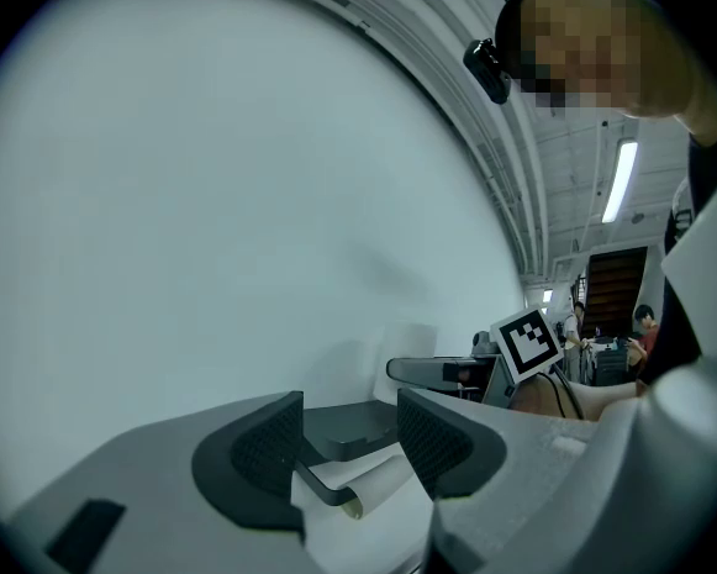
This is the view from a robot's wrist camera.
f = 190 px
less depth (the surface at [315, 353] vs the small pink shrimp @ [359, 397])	no small pink shrimp in view
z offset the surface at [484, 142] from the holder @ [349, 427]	0.924 m
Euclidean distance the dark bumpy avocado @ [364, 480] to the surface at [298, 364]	dark bumpy avocado not visible
